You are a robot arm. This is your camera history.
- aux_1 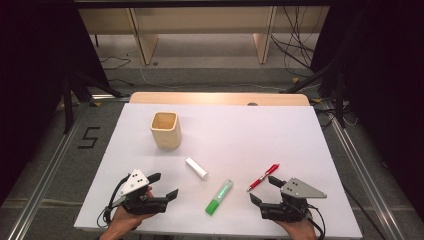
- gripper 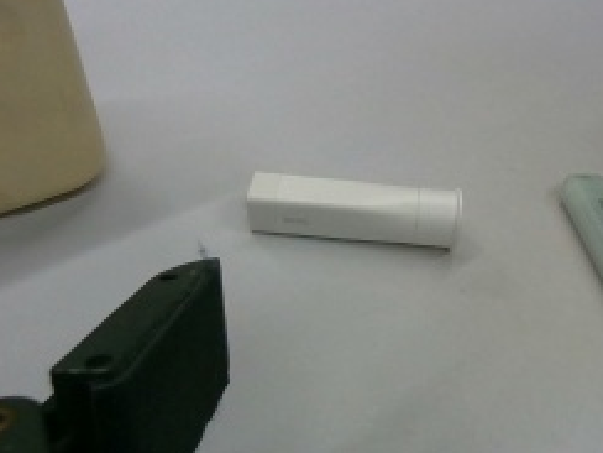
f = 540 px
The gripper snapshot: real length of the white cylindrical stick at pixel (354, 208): 3.4 in
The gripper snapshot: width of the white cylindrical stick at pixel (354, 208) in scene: 0.9 in
